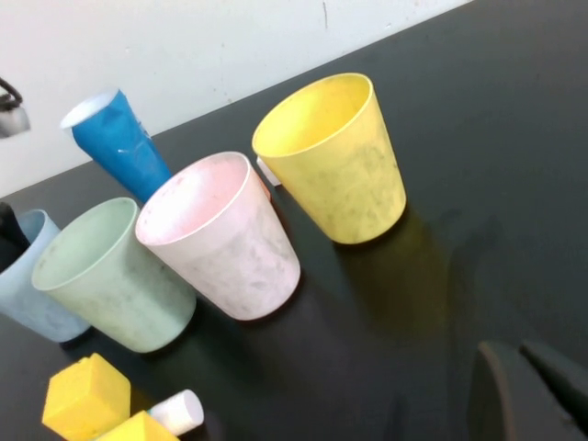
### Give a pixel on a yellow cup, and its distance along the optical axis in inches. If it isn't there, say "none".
(335, 161), 11.3 inches

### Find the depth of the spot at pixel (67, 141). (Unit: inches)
Estimated at 26.2 inches.

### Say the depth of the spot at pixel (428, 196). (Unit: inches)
13.3 inches, roughly.

